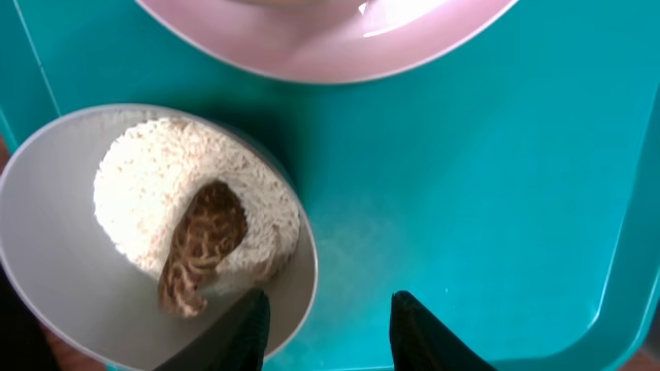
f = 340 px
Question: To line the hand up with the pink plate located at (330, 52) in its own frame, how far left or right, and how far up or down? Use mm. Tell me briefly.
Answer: Shift 1 millimetre to the right and 62 millimetres up.

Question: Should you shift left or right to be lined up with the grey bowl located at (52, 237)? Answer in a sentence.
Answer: The grey bowl located at (52, 237) lies to the gripper's left.

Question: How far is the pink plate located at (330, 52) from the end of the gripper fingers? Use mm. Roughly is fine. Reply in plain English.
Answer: Distance from the fingertips to the pink plate located at (330, 52): 91 millimetres.

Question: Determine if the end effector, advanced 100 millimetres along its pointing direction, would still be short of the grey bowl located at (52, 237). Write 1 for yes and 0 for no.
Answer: 0

